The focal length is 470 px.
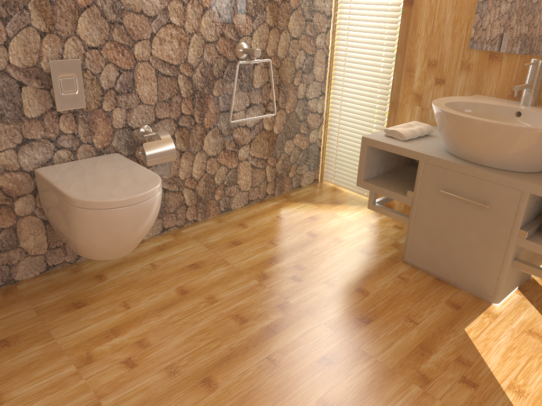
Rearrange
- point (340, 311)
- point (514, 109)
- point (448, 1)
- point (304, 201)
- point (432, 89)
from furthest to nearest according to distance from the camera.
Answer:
1. point (304, 201)
2. point (432, 89)
3. point (448, 1)
4. point (514, 109)
5. point (340, 311)

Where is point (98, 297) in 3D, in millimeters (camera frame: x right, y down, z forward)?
(-732, 402, 1988)

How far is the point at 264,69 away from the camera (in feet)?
8.53

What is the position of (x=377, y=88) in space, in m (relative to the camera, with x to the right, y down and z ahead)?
(0.63, -0.67, 2.76)

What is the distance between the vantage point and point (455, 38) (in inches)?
93.0

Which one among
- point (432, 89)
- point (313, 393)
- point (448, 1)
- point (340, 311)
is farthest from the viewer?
point (432, 89)

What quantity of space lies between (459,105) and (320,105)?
1.01 m

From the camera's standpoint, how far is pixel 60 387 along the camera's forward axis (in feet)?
5.05

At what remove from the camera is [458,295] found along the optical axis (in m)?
2.09

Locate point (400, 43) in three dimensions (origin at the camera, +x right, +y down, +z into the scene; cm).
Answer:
(72, -88, 259)

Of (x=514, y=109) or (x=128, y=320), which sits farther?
(x=514, y=109)

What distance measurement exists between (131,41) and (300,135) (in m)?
1.26

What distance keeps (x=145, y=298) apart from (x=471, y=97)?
1.78 meters

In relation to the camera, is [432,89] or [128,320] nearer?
[128,320]

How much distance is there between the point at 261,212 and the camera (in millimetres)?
2819

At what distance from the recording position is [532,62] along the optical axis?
2031 millimetres

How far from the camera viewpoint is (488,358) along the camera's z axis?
5.67 ft

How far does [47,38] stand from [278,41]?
4.02ft

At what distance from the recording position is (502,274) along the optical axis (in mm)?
1974

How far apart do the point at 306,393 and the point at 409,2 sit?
203cm

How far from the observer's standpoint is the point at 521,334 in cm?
186

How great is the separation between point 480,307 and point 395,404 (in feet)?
2.40
